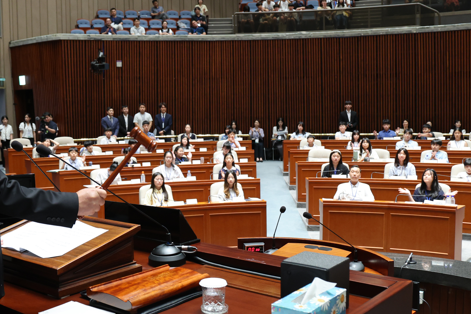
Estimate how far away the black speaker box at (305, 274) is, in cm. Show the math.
Edge pixels: (280, 276), (349, 268)
Real span across the view ≈ 19.7 cm
Span in the image = √((349 − 280)² + (276 − 268)²) = 69 px
Focal length ≈ 550 px
Depth = focal length × real span / span in the image = 550 × 19.7 / 69 = 157.0 cm
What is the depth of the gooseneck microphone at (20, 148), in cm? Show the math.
Edge pixels: (11, 143), (60, 190)
Real span across the view ≈ 28.5 cm
Span in the image = √((60 − 11)² + (190 − 143)²) = 68 px
Depth = focal length × real span / span in the image = 550 × 28.5 / 68 = 230.5 cm
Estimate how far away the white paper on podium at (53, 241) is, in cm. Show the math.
Edge pixels: (1, 236), (102, 233)
Real span across the view ≈ 35.7 cm
Span in the image = √((102 − 1)² + (236 − 233)²) = 101 px
Depth = focal length × real span / span in the image = 550 × 35.7 / 101 = 194.4 cm
